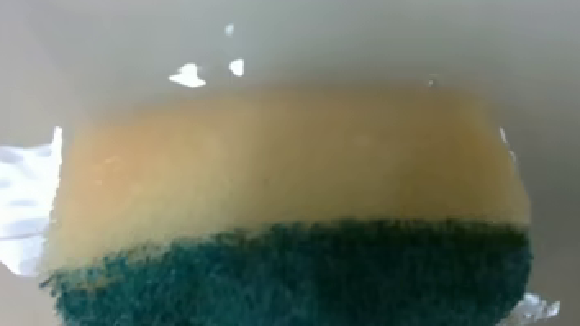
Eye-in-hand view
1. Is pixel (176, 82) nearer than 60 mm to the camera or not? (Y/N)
N
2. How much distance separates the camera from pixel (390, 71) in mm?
~75 mm
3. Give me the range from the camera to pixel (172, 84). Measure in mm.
~78 mm
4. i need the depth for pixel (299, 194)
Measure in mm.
~73 mm
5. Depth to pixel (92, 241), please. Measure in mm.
~80 mm
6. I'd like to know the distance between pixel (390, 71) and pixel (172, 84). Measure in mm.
~31 mm
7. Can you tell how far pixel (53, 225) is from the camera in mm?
~86 mm
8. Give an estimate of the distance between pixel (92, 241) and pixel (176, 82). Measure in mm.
~26 mm
